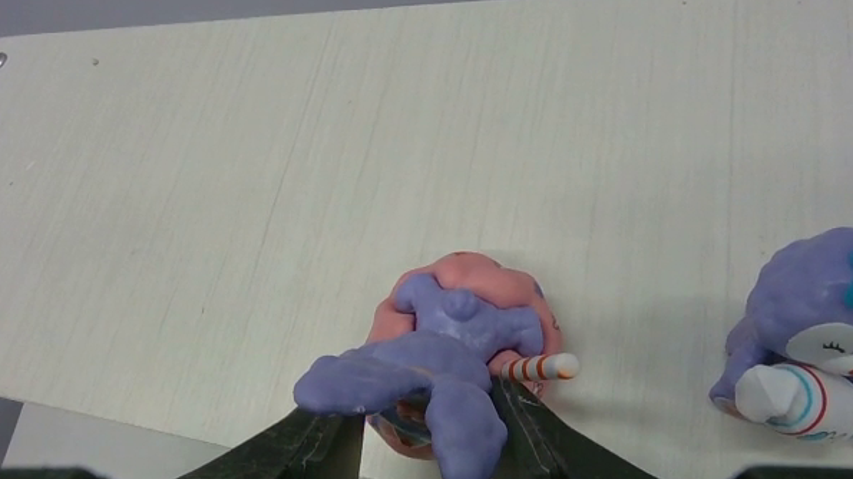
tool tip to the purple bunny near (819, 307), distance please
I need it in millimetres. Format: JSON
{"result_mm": 91}

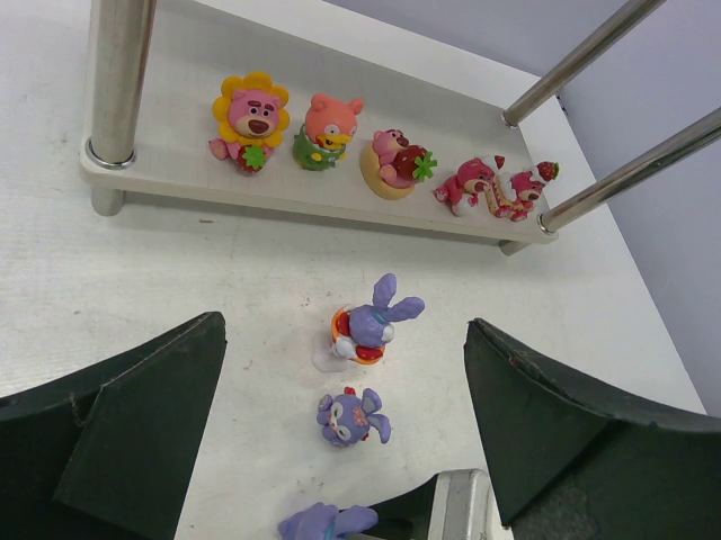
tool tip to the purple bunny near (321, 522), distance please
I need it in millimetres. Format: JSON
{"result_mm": 194}

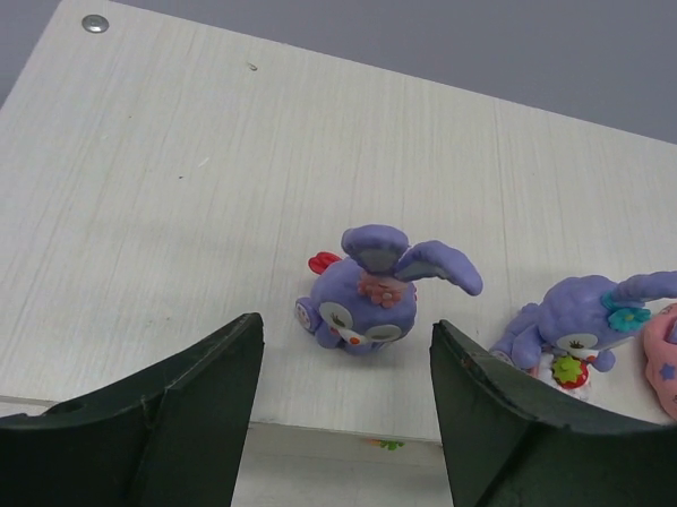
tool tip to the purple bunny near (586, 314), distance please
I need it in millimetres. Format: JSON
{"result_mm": 86}

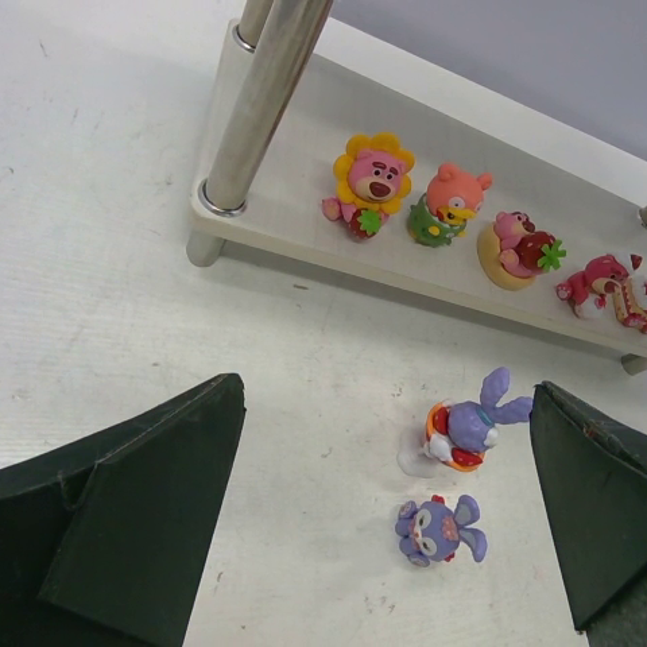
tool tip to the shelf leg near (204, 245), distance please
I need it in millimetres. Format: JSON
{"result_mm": 255}

